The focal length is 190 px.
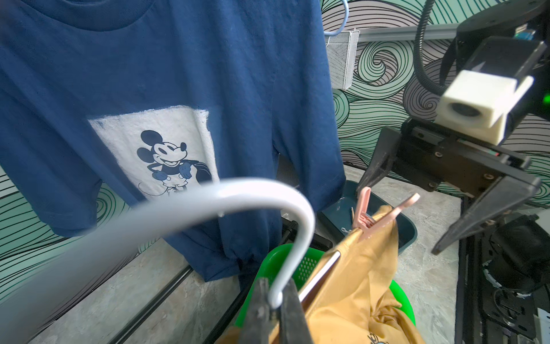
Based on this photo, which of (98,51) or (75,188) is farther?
(75,188)

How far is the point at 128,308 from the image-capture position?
45.5cm

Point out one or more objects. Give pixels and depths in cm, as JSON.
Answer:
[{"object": "navy t-shirt", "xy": [178, 74], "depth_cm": 22.6}]

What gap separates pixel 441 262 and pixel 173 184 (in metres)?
0.62

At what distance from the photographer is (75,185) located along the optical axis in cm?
29.3

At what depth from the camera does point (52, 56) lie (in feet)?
0.68

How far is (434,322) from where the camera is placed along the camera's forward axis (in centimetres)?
37.7

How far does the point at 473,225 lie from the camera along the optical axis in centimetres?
15.4

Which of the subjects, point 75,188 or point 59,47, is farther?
point 75,188

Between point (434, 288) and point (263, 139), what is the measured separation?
1.589ft

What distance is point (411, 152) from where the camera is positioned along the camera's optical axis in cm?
22.7

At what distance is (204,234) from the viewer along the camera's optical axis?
0.45 m

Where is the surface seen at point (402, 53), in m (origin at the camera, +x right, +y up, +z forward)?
(0.392, 0.342, 0.576)

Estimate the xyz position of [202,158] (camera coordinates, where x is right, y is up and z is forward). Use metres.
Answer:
(-0.109, 0.025, 0.305)

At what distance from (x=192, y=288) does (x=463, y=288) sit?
24.12 inches

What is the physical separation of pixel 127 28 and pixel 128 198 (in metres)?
0.23

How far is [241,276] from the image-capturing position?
477 mm

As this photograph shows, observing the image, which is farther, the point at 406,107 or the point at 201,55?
the point at 406,107
